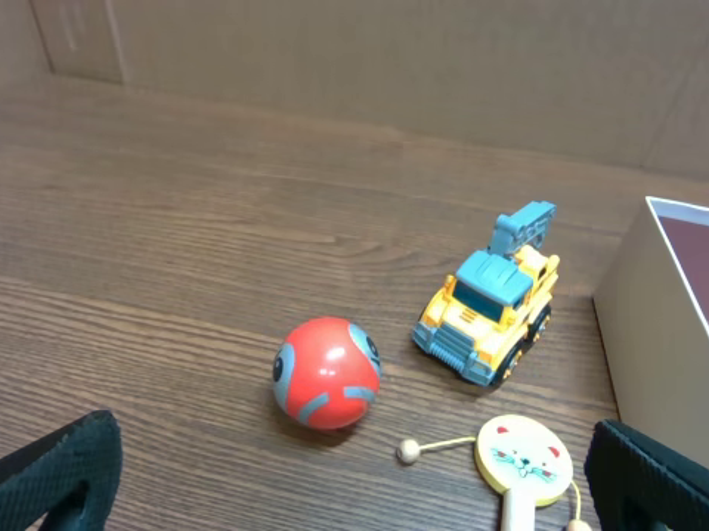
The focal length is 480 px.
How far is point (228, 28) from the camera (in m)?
0.563
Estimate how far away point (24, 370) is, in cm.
28.1
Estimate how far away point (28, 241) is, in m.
0.374
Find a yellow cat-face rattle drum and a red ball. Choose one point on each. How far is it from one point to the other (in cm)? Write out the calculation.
Yellow cat-face rattle drum: at (523, 457), depth ≈ 25.5 cm
Red ball: at (324, 373), depth ≈ 23.5 cm
Difference across the image ≈ 11.6 cm
Depth difference = 25.5 − 23.5 = 2.0 cm
Total distance = √(difference across the image² + depth difference²) = √(11.6² + 2.0²) = 11.8 cm
